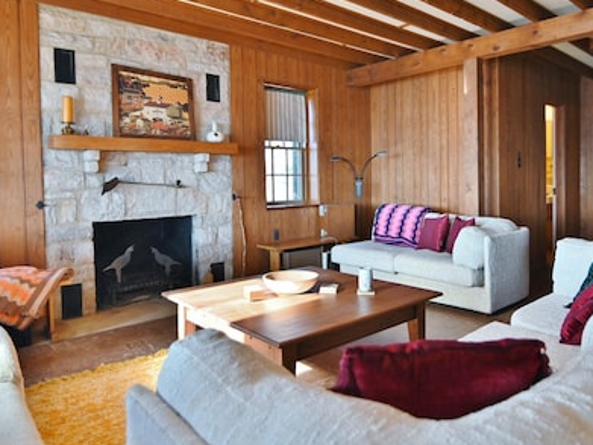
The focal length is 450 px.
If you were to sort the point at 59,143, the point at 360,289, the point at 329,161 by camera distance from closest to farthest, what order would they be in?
the point at 360,289 < the point at 59,143 < the point at 329,161

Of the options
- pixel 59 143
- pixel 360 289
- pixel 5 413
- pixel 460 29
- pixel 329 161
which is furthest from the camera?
pixel 329 161

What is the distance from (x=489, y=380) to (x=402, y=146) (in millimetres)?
4820

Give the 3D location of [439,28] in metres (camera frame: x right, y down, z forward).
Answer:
(1.36, -1.85, 4.08)

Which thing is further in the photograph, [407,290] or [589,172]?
[589,172]

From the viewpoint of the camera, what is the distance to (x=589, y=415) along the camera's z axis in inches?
25.8

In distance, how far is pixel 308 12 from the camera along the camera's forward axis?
144 inches

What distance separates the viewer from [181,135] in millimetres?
4245

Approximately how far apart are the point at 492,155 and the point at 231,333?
138 inches

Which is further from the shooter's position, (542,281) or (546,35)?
(542,281)

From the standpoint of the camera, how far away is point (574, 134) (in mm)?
5952

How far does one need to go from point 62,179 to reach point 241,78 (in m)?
1.95

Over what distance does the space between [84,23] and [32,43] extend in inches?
16.8

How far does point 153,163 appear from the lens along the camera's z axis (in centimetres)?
411

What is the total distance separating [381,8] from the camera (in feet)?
11.7

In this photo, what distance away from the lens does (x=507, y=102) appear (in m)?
4.66

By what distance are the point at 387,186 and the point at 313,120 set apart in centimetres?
129

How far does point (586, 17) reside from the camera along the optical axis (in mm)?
3429

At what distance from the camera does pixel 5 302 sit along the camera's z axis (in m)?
2.94

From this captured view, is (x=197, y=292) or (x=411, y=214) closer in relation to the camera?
(x=197, y=292)

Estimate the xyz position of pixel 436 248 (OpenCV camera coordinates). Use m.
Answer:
(1.34, 0.24, 4.22)

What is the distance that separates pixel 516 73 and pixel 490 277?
2.63 m

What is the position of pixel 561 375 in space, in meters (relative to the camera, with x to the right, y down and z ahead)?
(0.48, 0.27, 0.80)
